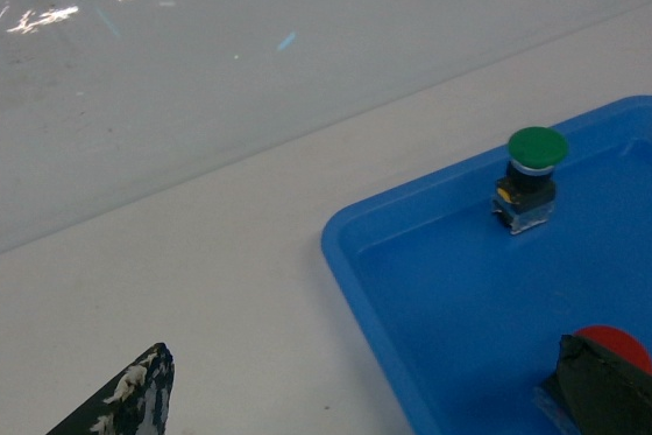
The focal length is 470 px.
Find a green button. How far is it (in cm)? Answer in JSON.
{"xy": [536, 147], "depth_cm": 31.4}
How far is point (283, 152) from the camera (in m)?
0.48
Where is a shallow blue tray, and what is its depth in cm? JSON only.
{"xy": [463, 304], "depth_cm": 33.4}
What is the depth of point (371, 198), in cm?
36.9
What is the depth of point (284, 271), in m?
0.38
